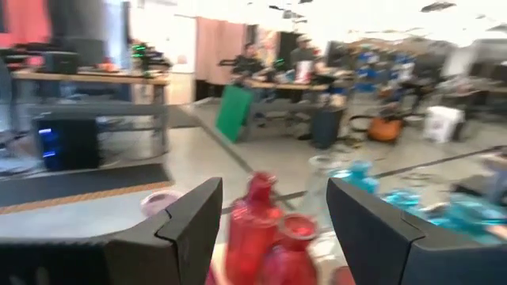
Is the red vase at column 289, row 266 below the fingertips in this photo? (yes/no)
Yes.
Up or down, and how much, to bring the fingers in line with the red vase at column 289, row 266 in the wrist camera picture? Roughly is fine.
That's 5 inches down, gripper frame.
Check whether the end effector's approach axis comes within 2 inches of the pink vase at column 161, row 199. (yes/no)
No.
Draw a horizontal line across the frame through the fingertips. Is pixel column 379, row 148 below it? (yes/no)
No.
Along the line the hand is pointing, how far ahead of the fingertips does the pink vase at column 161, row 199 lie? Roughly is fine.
The pink vase at column 161, row 199 is 4 inches ahead.
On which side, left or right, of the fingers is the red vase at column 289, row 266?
Right for the red vase at column 289, row 266.
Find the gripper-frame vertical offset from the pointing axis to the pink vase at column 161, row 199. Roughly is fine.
The gripper should go 3 inches down.
